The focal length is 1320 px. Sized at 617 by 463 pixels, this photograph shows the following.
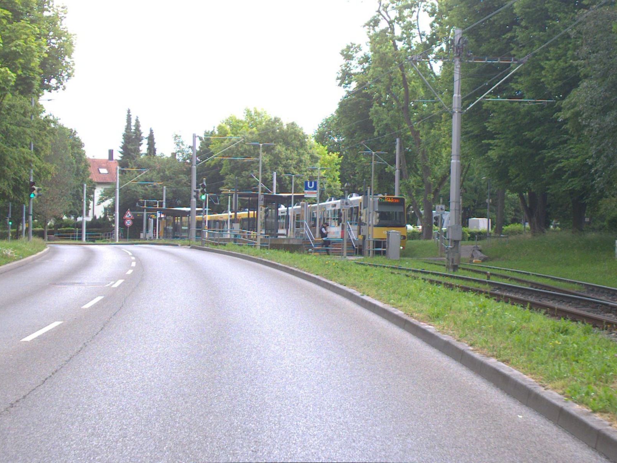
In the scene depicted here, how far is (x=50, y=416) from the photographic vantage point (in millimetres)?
9839

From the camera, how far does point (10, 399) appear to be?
1072 cm

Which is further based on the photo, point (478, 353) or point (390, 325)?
point (390, 325)

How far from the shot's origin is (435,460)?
8.13 m

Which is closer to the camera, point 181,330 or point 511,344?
point 511,344

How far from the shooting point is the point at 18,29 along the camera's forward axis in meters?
35.4

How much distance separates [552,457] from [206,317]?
11.4 metres

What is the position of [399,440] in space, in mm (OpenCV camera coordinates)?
(601, 1369, 8751)

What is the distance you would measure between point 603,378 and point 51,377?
5063 millimetres

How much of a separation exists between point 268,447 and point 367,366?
4591mm

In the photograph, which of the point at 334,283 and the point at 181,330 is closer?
the point at 181,330

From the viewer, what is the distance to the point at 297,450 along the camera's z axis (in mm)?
8409

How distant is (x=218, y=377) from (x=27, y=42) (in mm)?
24060

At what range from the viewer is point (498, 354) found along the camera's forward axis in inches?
508

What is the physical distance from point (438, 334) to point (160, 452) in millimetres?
7286

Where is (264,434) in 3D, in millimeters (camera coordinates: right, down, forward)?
(-300, 1379, 9043)

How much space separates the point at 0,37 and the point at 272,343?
830 inches

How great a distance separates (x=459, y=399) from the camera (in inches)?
424

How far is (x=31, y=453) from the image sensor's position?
8.35 meters

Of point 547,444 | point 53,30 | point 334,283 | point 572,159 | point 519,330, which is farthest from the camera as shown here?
point 572,159

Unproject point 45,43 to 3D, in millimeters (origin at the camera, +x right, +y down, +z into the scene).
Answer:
(-6941, -4945, 34856)

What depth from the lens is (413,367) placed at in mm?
13040

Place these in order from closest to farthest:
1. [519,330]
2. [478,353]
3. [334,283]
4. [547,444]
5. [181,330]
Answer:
[547,444] < [478,353] < [519,330] < [181,330] < [334,283]
